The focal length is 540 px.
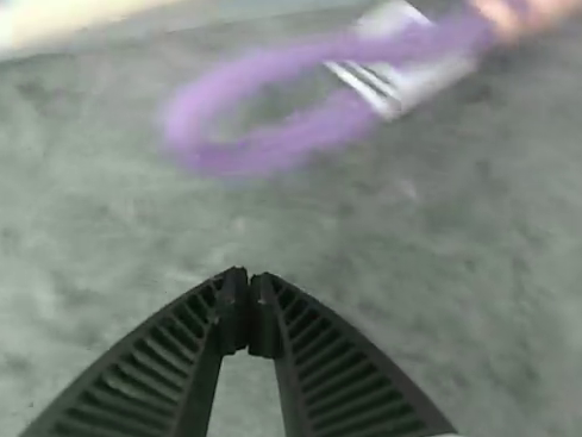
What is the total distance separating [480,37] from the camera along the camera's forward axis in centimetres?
12.9

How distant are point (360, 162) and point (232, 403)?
0.070m

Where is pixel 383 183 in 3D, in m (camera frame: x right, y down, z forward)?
(0.025, -0.009, 0.141)

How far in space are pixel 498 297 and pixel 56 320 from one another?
113mm

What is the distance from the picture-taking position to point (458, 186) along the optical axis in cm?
14.0

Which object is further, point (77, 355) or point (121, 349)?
point (77, 355)

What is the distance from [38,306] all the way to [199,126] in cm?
6.3

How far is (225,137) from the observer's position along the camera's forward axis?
14.5cm

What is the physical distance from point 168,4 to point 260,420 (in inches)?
4.54

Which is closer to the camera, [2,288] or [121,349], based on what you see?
[121,349]

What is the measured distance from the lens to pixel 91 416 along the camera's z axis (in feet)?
0.270

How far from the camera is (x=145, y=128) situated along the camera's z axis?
0.147m

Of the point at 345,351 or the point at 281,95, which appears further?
the point at 281,95

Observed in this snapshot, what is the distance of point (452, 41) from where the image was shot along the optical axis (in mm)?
128

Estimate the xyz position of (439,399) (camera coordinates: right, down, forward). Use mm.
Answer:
(37, 44, 134)

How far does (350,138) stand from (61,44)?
0.086 meters

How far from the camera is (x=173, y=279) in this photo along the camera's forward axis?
0.141 meters

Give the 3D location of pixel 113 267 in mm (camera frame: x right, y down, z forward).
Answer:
(-47, 13, 142)

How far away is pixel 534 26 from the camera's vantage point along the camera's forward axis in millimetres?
136

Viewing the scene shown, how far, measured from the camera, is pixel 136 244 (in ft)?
0.468
